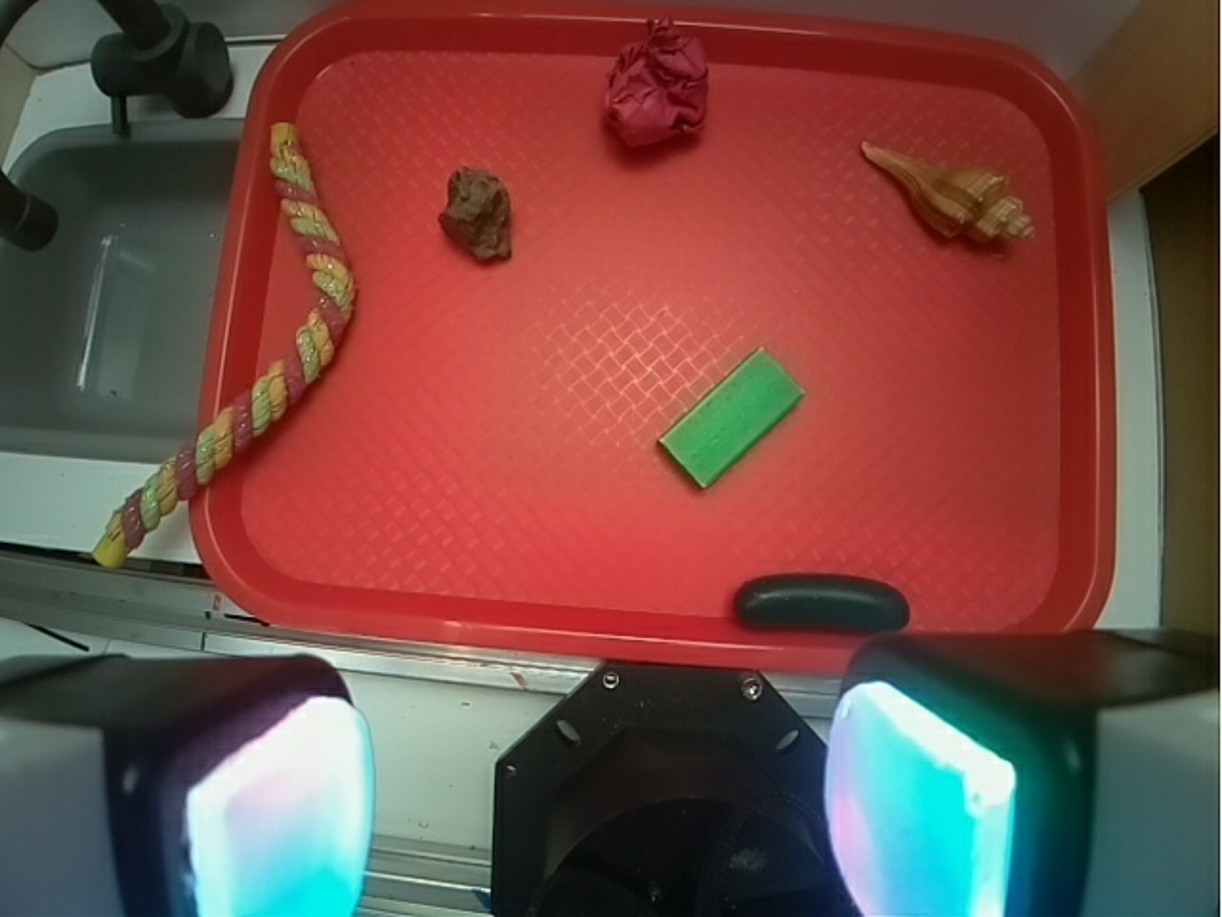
[request] Work out how far the shell at <969, 201> is from the camera's viewpoint. (in centimetres) Format: JSON
[reply] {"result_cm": 28.7}
[request] Tell me if the green rectangular block at <749, 402> would slide into a 7 cm opening without touching the sides. Format: JSON
[reply] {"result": true}
[request] What's the range from the camera to the green rectangular block at <749, 402>? (in centimetres) Format: JSON
[reply] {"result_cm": 28.8}
